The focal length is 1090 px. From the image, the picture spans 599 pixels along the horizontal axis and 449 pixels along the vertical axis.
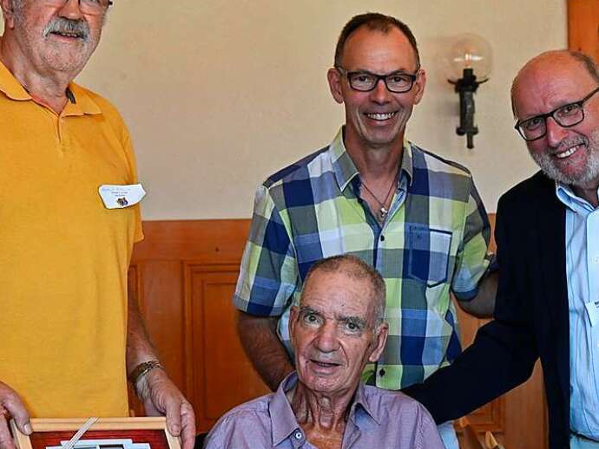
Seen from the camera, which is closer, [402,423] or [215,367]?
[402,423]

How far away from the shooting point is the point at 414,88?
8.82 ft

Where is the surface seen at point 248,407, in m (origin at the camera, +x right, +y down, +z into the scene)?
(-0.11, 0.40, 2.35)

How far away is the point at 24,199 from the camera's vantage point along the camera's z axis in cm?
211

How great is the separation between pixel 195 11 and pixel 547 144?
2.37 metres

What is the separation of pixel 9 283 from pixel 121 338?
0.27 m

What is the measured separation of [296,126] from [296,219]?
1.78m

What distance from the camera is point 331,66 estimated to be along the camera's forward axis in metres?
4.43

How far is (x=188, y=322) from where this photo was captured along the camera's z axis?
446 cm

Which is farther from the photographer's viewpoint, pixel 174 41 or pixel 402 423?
pixel 174 41

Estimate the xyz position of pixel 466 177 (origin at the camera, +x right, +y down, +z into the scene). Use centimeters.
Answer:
(44, -13, 288)

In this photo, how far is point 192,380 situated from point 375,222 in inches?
77.1

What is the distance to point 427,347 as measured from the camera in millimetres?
2695

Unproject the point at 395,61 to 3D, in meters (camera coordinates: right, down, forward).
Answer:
(0.23, -0.40, 2.66)

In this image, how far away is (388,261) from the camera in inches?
106

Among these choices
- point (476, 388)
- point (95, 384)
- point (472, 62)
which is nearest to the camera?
point (95, 384)

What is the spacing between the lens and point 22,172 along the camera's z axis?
2122 millimetres

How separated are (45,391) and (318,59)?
103 inches

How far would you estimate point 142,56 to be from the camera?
4455 millimetres

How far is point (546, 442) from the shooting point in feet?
14.7

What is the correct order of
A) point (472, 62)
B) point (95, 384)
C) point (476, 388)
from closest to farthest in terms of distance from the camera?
point (95, 384) < point (476, 388) < point (472, 62)

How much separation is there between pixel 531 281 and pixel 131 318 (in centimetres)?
92

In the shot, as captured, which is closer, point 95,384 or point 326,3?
point 95,384
